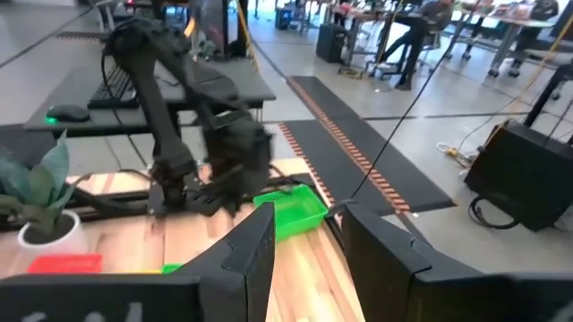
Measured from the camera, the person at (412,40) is 4.44 m away.
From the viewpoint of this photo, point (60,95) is 1.00 m away.
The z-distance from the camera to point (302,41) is 6.32 m.
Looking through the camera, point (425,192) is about 2.33 m away.
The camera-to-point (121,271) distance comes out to 0.58 m.
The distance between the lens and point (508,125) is 2.13 m.
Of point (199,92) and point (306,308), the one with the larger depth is point (306,308).
